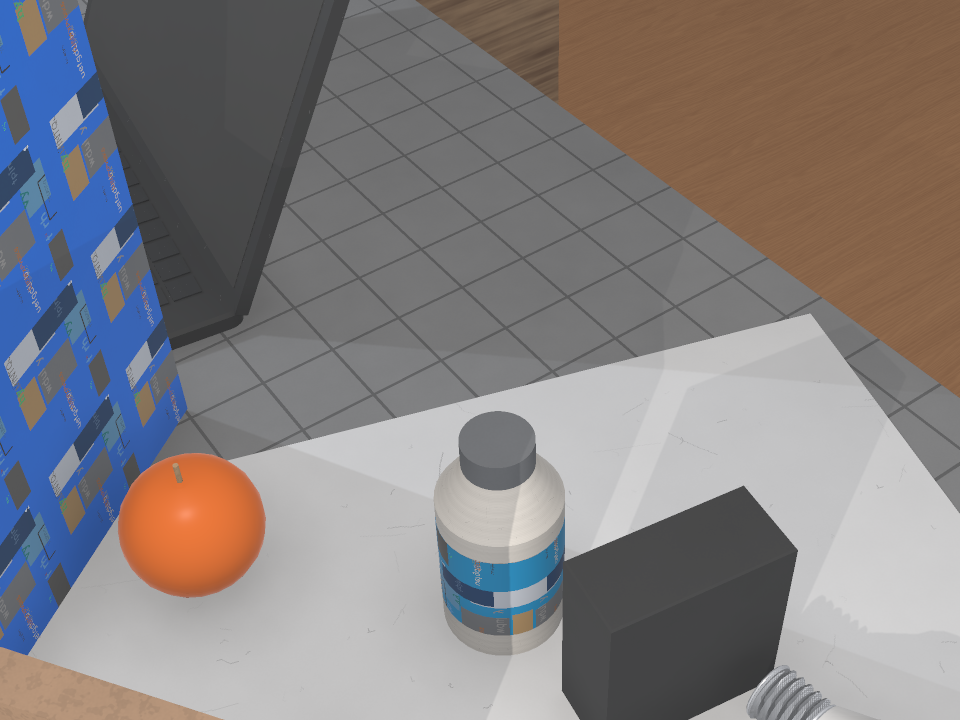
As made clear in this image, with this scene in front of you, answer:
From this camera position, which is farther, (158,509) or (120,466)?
(120,466)

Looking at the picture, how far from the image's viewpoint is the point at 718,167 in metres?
1.982

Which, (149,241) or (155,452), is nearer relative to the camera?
(155,452)

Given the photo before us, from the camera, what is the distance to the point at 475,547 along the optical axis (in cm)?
53.1

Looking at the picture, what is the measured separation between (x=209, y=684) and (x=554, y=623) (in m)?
0.149

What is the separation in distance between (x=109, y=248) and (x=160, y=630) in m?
0.169

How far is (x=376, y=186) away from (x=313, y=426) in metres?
0.200

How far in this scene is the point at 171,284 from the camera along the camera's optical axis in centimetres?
74.5

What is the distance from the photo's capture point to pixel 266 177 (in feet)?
2.283

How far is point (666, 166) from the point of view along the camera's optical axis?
1.988m

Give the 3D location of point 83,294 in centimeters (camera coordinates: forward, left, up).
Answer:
(57.6, 16.9, 2.8)

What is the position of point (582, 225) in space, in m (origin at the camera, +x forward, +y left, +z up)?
(0.790, -0.060, 0.079)

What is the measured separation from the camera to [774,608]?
0.526 meters

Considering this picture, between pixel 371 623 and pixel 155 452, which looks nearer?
pixel 371 623

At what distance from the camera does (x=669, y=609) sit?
489 mm

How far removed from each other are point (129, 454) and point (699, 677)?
0.287 meters

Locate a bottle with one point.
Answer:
[500, 537]

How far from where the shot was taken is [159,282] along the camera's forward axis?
0.748m
